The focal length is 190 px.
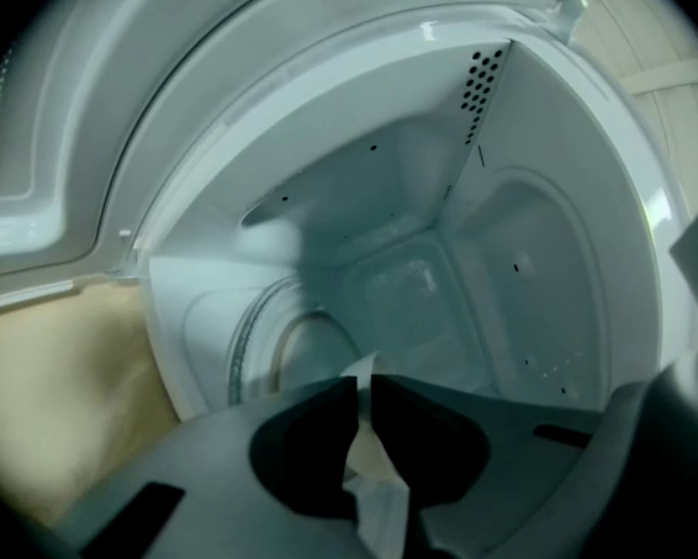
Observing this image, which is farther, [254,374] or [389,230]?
[389,230]

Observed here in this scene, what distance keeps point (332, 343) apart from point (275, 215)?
0.149 meters

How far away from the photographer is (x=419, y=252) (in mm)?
253

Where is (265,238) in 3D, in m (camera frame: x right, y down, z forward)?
(-0.064, -0.031, 0.137)

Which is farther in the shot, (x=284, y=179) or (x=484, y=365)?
(x=484, y=365)

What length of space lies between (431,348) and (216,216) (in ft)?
0.914

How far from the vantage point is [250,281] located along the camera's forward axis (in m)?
0.136

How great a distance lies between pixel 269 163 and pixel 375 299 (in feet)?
0.750

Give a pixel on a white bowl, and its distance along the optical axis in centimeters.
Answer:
[284, 339], 14.6 centimeters

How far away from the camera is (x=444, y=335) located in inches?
9.41

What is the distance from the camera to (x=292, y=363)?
0.143 meters

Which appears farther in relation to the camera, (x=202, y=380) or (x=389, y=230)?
(x=389, y=230)

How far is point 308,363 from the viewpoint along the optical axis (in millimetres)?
160

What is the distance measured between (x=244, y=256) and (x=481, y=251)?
0.697ft

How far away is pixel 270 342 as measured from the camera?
0.433 feet

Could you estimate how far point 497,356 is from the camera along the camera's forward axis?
0.606 ft

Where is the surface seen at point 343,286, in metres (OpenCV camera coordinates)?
(-0.008, 0.011, 0.279)

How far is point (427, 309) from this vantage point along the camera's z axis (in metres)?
0.248
